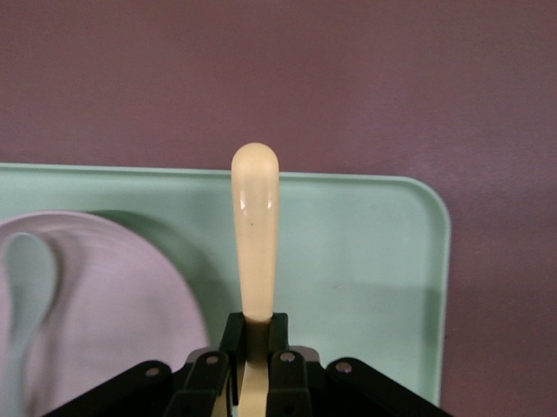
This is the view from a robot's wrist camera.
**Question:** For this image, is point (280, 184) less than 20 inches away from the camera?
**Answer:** yep

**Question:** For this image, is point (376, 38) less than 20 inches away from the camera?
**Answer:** yep

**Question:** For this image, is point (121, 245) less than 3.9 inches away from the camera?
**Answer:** nope

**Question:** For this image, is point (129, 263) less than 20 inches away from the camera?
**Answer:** yep

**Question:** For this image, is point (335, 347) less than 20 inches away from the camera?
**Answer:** yep

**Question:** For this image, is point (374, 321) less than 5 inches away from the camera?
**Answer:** nope

